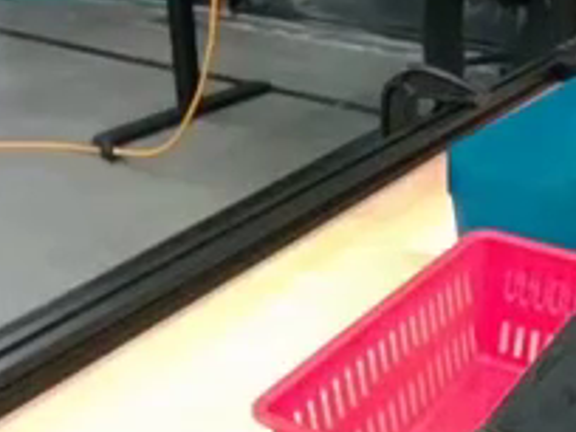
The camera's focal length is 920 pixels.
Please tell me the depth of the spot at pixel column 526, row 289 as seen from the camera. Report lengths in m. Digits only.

0.38

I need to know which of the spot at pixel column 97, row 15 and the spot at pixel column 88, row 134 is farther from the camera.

spot at pixel column 97, row 15

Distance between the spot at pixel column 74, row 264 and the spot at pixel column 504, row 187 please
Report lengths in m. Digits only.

2.02

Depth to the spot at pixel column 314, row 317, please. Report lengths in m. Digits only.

0.45

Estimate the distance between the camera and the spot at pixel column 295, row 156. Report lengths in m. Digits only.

2.92

